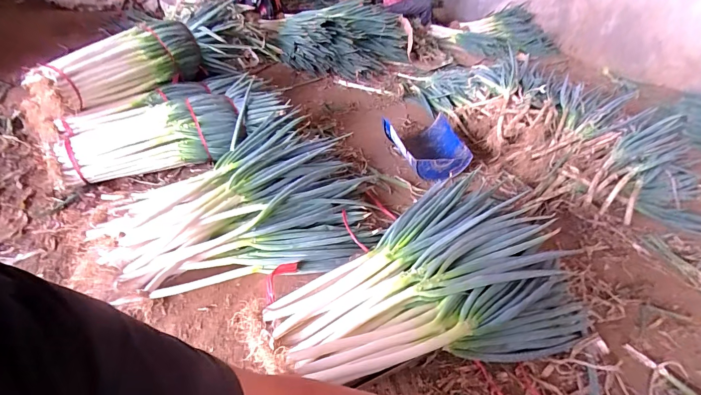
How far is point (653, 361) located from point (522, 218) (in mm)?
529

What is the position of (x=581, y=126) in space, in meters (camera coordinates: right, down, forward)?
(1.216, -0.374, 1.807)

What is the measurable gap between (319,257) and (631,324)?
3.237 ft

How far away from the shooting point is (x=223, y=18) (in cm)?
194.5

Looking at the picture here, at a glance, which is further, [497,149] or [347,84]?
[347,84]

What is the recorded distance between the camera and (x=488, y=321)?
2.561 ft

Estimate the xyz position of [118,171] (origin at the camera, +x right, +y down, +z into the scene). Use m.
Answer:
(-0.914, -0.104, 1.352)

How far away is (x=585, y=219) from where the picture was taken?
144.5 centimetres

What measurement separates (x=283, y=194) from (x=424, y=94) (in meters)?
1.565

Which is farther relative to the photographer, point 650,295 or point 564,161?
point 564,161

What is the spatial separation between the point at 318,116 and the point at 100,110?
3.448 ft

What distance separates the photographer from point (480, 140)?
187.0cm

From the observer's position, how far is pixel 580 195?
153.8 cm

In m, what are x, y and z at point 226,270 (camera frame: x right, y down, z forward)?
(-0.379, 0.224, 1.052)

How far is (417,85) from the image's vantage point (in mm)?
2499

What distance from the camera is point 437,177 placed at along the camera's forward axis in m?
1.554

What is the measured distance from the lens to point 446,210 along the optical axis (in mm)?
1031

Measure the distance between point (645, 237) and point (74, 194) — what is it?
2290mm

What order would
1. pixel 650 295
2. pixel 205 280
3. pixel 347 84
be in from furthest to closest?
1. pixel 347 84
2. pixel 650 295
3. pixel 205 280

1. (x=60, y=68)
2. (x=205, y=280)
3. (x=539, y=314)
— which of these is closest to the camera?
(x=539, y=314)

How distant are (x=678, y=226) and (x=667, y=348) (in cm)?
80.4

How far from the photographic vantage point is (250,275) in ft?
3.488

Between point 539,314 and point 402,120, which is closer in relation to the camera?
point 539,314
